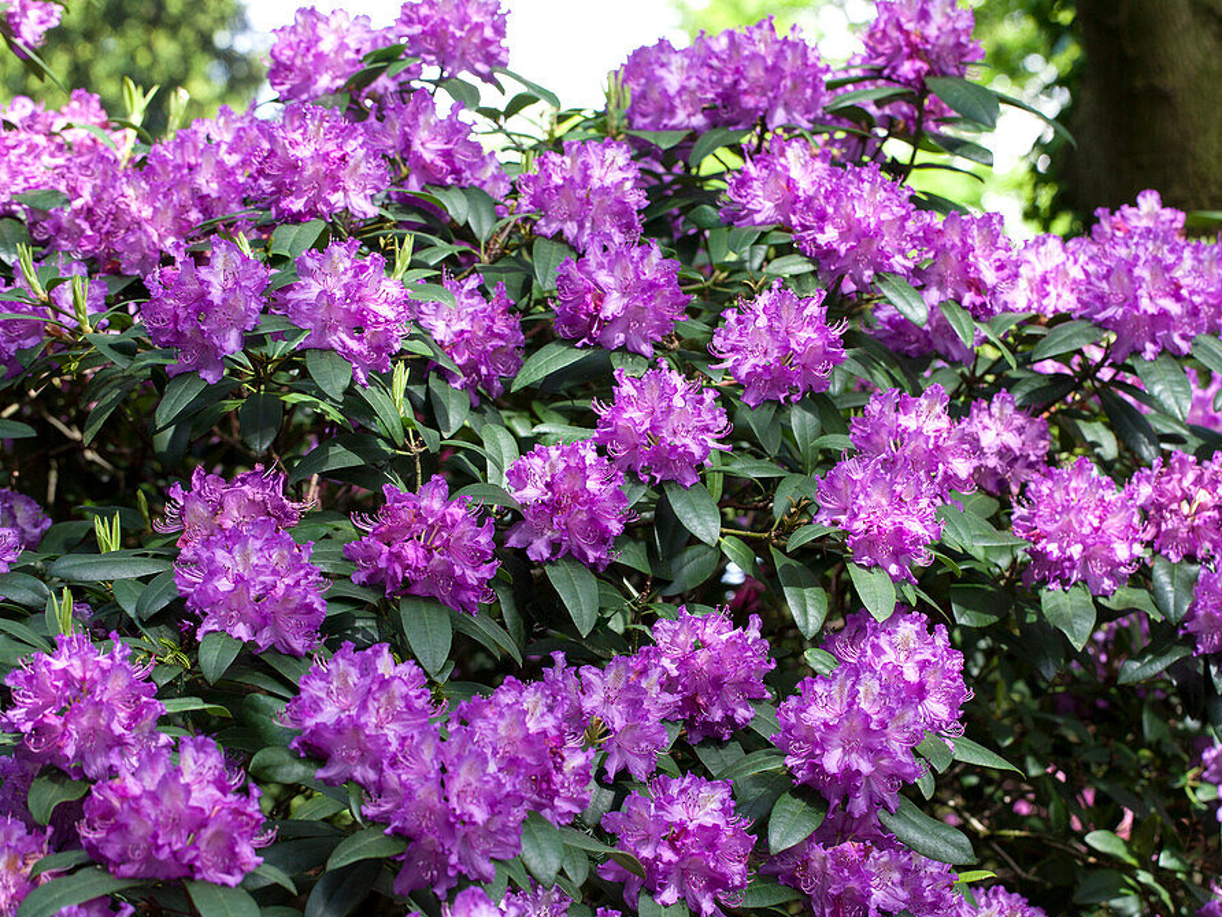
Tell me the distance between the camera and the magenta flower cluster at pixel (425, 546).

148 centimeters

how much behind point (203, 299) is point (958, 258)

24 centimeters

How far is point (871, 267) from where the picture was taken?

171 centimeters

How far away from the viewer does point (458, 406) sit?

161 centimeters

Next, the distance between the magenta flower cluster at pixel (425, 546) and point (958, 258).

57 centimeters

